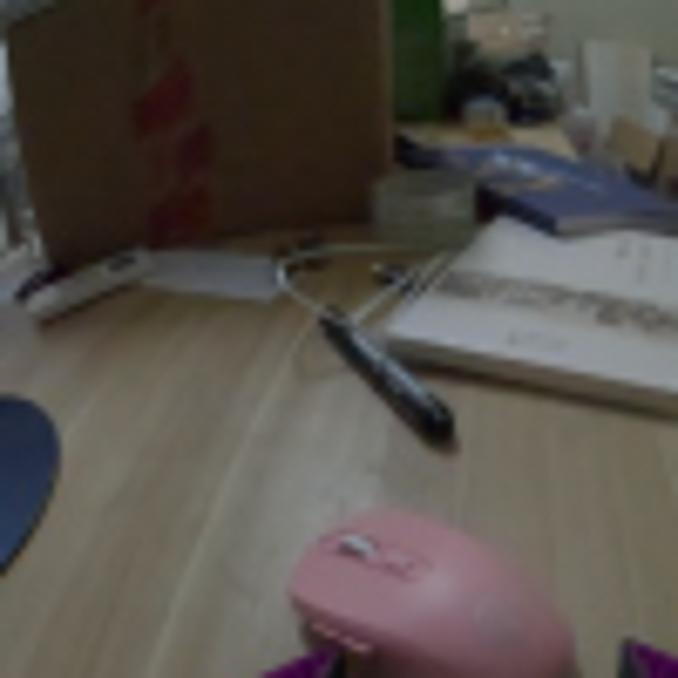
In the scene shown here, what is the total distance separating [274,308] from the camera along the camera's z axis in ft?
1.483

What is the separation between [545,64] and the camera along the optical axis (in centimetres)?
116.0

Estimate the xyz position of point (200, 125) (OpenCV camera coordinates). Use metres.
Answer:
(-0.146, -0.214, 0.556)

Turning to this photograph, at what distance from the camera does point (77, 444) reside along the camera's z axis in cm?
34.2

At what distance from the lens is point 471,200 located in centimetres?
50.5

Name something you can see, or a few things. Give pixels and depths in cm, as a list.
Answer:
- pink mouse (437, 627): 15.7 cm
- wooden table (186, 450): 31.9 cm

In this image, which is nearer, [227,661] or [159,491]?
[227,661]

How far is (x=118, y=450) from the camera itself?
1.079ft

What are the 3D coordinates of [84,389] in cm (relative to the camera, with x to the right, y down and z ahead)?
(-18.4, 2.9, 39.7)

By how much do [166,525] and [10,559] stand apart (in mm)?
96

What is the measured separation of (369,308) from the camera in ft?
1.388

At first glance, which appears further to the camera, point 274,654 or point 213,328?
point 213,328

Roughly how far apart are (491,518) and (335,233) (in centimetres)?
38.5

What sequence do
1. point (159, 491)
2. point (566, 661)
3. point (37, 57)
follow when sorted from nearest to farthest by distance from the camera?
point (566, 661) < point (159, 491) < point (37, 57)

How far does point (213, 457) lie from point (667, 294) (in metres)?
0.317

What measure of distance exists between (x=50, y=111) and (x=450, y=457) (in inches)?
22.25

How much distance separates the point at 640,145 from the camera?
235.8 cm

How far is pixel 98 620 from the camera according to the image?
8.87 inches
